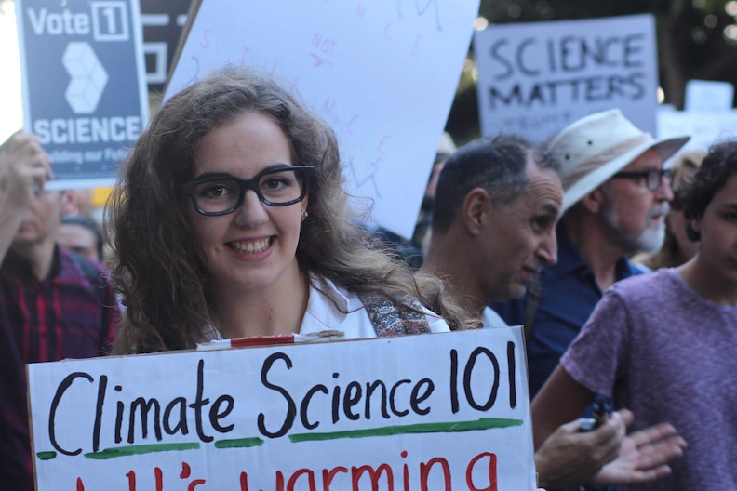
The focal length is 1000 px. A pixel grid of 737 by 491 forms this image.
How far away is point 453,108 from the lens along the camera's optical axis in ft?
71.0

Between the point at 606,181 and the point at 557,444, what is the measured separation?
139 cm

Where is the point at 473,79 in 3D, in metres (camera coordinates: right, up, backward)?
(2.16, 3.42, -20.69)

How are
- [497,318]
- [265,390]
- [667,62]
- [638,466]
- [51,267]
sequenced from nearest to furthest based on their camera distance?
[265,390] < [638,466] < [497,318] < [51,267] < [667,62]

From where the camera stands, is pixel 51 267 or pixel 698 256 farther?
pixel 51 267

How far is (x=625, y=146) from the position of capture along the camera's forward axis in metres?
3.74

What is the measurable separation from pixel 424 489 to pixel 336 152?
692mm

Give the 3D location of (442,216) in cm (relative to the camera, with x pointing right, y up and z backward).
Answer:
(23, 9, -316)

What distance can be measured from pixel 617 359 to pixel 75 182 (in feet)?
5.82

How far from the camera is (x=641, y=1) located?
18834 mm

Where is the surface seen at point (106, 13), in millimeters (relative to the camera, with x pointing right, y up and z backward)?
(-864, 765, -3323)

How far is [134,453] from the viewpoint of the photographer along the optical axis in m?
1.61

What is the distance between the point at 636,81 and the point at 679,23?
550 inches

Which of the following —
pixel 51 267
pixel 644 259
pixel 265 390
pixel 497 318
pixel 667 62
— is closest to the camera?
pixel 265 390

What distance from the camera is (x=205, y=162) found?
1.79m

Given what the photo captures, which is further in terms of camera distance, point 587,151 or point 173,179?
point 587,151

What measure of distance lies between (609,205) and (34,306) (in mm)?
2056

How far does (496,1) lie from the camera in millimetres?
19315

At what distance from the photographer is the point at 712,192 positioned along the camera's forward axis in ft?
9.24

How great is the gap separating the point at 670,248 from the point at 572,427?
1972 millimetres

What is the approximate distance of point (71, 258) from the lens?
12.3ft

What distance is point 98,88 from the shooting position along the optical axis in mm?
3252

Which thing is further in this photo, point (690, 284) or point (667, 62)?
point (667, 62)
